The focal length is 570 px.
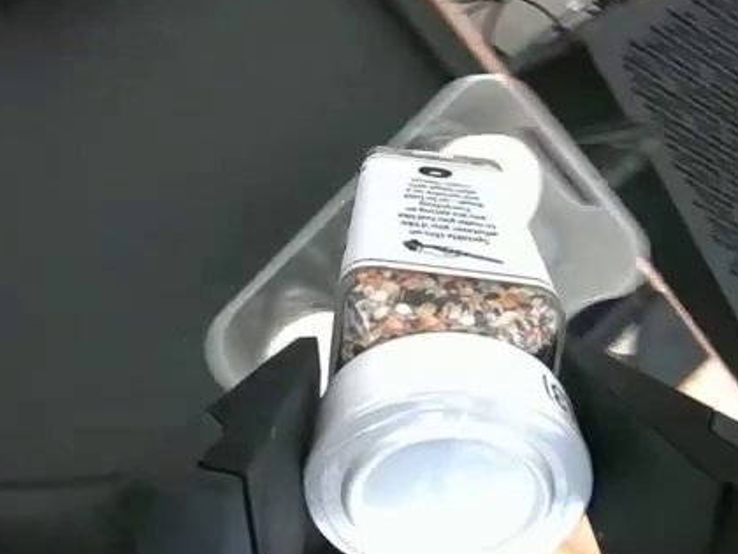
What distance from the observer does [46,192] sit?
0.317 m

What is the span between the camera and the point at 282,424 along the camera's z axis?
3.08 inches

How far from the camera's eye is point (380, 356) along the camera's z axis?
0.089 m

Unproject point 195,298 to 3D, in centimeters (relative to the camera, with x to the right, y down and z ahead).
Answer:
(-10.2, 1.2, 33.9)

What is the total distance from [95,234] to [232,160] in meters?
0.088

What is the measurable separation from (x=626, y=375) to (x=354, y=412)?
1.75 inches

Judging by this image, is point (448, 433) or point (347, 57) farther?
point (347, 57)

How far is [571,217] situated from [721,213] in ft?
1.636

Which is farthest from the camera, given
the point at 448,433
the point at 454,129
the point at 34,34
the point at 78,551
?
the point at 34,34

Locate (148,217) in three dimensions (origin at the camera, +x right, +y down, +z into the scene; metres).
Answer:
(-0.126, -0.034, 0.327)

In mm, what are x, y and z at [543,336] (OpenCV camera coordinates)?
(30, 10, 97)

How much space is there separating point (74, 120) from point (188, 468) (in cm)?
30.9

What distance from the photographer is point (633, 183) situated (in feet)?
2.323

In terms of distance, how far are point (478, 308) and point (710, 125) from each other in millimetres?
721

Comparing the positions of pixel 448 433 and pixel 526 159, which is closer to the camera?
pixel 448 433

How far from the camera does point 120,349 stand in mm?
337

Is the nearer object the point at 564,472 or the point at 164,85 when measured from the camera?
the point at 564,472

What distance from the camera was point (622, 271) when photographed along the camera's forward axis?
296 millimetres

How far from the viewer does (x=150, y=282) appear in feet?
1.093

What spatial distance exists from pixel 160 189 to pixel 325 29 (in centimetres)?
13.2

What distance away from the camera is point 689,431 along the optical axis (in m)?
0.070

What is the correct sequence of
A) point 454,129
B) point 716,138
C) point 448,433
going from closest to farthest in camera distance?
point 448,433
point 454,129
point 716,138

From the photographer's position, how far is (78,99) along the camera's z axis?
31.1 cm
